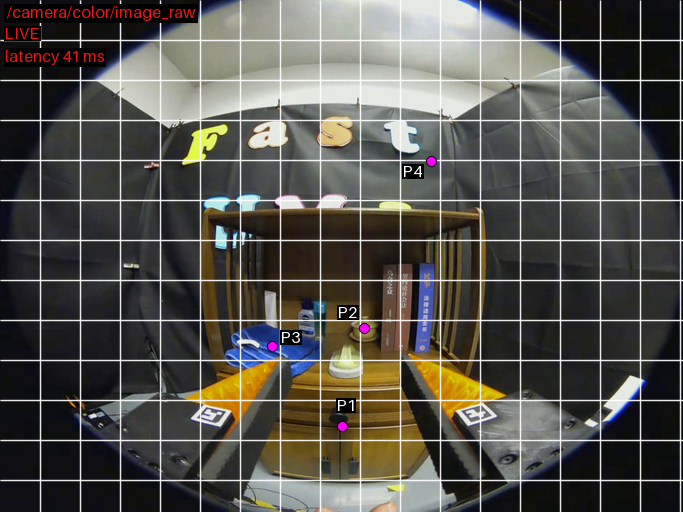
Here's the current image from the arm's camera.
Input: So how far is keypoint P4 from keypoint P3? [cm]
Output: 127.3
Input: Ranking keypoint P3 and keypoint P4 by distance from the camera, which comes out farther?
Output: keypoint P4
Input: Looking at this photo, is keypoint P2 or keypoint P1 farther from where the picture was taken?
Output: keypoint P2
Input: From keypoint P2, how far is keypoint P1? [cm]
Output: 32.7
